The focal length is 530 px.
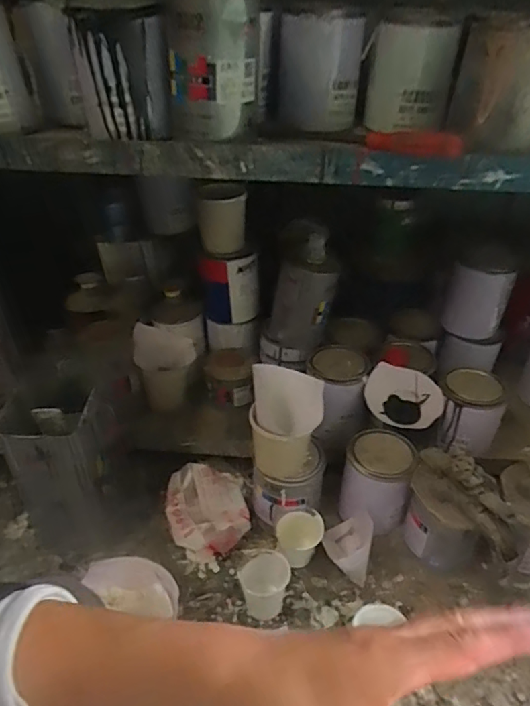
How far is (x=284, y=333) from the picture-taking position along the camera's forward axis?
2.999 ft

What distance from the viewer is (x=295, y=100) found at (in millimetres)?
750

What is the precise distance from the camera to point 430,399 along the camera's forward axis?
856 mm

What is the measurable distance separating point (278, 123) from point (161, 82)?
0.759ft

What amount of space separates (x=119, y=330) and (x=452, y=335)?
23.19 inches

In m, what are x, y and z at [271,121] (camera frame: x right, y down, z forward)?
(0.010, -0.337, 0.792)

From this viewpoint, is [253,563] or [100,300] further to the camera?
[100,300]

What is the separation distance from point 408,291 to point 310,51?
1.986ft

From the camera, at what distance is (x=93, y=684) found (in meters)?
0.273

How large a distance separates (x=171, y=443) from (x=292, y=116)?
552mm

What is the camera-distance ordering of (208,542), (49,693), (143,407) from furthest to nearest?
(143,407), (208,542), (49,693)

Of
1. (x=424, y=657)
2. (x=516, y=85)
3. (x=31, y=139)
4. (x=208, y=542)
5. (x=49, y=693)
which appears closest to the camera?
(x=424, y=657)

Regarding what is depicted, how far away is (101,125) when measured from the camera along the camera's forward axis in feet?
2.135

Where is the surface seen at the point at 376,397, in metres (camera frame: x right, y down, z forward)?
(0.182, 0.075, 0.858)

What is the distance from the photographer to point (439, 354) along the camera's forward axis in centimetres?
98.8

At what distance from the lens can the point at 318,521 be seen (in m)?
0.746

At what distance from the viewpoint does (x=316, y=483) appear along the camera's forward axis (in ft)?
2.571

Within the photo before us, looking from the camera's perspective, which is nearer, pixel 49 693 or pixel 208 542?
pixel 49 693

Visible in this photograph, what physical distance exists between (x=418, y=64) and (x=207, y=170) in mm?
308

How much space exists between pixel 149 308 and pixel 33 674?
2.406 ft

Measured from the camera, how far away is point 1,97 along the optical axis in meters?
0.611

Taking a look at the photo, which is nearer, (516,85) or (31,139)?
(516,85)

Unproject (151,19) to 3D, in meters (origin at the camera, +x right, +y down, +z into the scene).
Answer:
(-0.119, -0.352, 0.581)
